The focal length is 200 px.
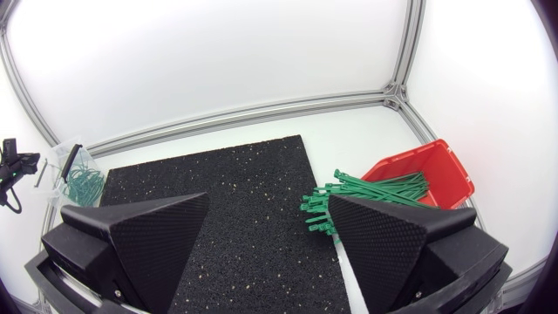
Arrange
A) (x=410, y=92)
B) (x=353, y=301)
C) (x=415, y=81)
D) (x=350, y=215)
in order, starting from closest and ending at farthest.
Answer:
1. (x=350, y=215)
2. (x=353, y=301)
3. (x=415, y=81)
4. (x=410, y=92)

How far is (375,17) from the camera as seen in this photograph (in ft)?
1.256

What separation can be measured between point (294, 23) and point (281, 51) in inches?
3.23

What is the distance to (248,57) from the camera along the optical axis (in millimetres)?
448

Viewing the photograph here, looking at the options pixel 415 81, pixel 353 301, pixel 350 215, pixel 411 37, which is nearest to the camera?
pixel 350 215

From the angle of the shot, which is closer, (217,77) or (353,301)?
(353,301)

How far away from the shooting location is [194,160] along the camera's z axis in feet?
1.553

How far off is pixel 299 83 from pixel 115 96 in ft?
1.783

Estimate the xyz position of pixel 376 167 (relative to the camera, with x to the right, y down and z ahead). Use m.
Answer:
(0.177, 0.035, 0.300)

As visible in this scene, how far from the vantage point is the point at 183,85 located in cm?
47.2

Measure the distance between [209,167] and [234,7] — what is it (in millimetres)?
372

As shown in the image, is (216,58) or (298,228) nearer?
(298,228)

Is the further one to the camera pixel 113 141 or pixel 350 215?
pixel 113 141

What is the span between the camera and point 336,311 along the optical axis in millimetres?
233

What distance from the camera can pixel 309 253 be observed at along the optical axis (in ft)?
1.026

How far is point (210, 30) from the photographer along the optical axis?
37.7 cm

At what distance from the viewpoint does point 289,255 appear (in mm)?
315

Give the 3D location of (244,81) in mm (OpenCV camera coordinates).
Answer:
(-69, -172, 499)

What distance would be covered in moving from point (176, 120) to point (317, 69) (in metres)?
0.435

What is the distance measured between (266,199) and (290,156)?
11.8 cm

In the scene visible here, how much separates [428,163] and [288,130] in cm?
37.3

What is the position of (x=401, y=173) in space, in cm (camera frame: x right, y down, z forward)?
(27.0, 5.4, 34.4)

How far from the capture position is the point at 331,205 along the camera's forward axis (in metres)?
0.102
